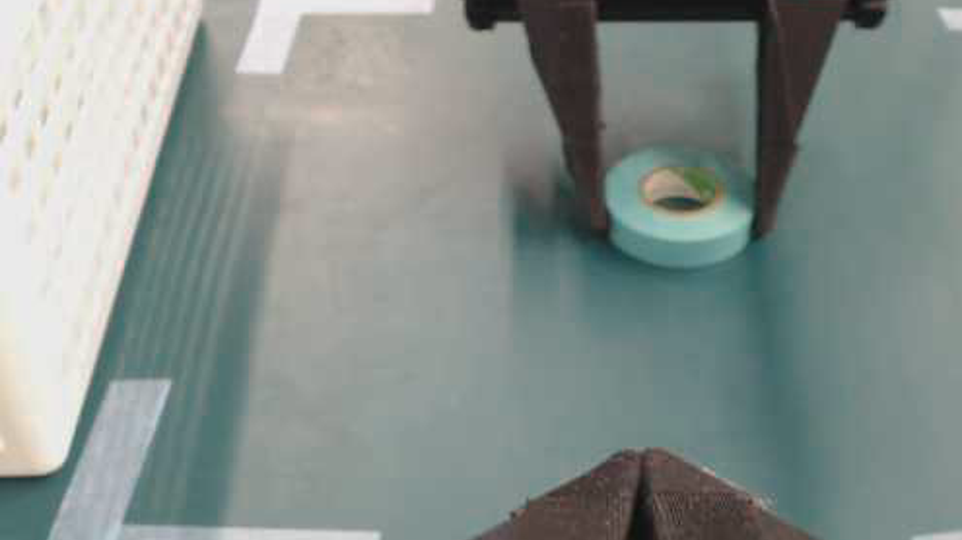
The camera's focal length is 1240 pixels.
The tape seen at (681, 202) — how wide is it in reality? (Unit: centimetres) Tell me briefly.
Close to 5 cm.
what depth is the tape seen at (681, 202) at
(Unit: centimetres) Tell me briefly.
Close to 43 cm.
